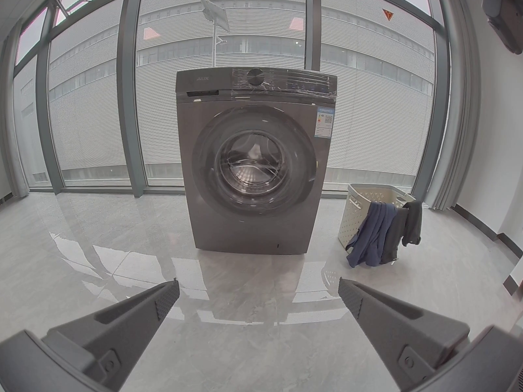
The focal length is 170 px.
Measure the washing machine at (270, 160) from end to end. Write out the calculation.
Real size ≈ 57.6 cm
Edges: (181, 158), (327, 162)
Apparent size = √((327 - 181)² + (162 - 158)²) = 146 px
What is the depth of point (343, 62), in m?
1.042
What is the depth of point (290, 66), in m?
1.064
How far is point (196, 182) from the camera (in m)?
0.676
